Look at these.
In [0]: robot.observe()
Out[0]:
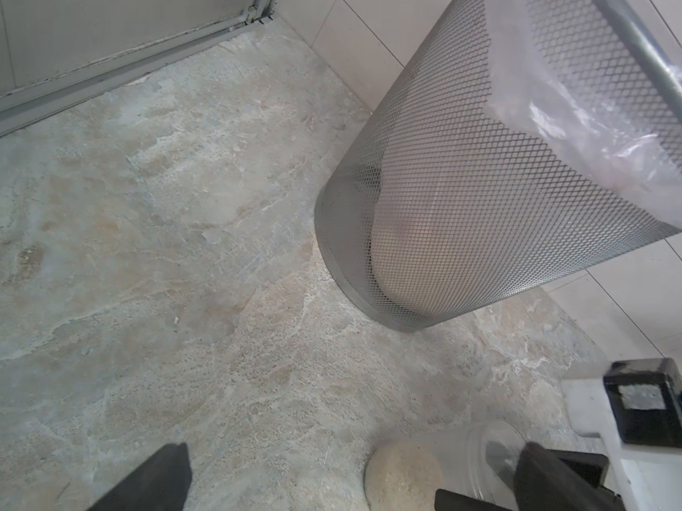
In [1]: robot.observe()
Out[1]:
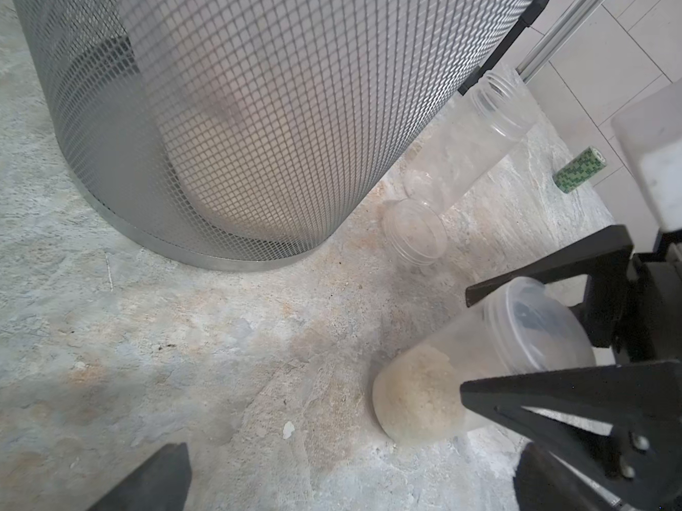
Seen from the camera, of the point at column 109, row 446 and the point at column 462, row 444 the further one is the point at column 462, row 444.
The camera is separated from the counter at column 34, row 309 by 7.0 inches.
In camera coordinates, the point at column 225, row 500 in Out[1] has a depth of 6.9 inches.
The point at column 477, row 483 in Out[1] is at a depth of 9.5 inches.
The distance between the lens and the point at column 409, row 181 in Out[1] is 14.5 inches.
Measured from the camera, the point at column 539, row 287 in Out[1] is 6.7 inches away.
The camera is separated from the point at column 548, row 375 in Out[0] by 19.6 inches.
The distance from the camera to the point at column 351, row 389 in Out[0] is 12.3 inches.
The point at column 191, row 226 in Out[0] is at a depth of 11.7 inches.
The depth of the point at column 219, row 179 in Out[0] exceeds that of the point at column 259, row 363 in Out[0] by 2.2 inches.
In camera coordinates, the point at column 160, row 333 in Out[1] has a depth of 7.7 inches.
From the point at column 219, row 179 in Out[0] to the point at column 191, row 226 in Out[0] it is 2.3 inches.
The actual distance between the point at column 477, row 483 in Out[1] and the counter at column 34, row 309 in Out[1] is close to 11.4 inches.
